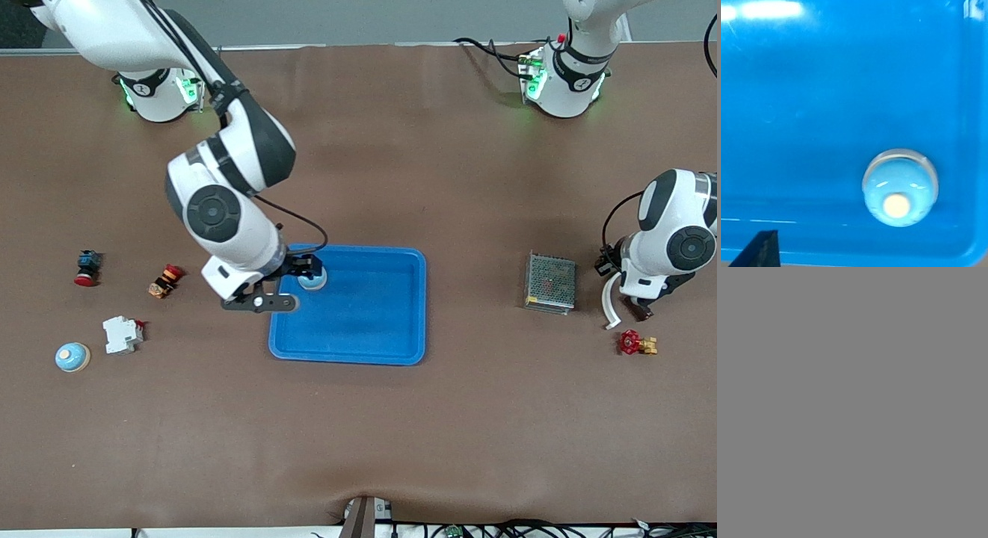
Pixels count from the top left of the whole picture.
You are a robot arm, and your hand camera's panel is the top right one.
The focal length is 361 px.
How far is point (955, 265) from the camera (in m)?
0.307
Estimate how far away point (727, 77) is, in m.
0.314
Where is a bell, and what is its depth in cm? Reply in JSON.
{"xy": [901, 189], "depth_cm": 28.5}
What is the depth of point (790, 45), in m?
0.301
